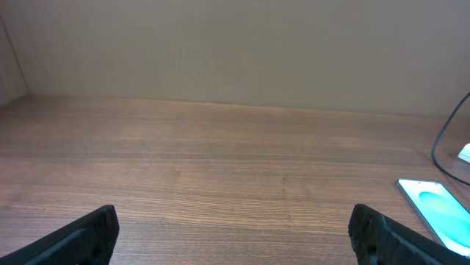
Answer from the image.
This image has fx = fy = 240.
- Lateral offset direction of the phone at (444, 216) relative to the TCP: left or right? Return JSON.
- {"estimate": "right"}
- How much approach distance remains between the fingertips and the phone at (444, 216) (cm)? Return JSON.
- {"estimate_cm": 17.0}
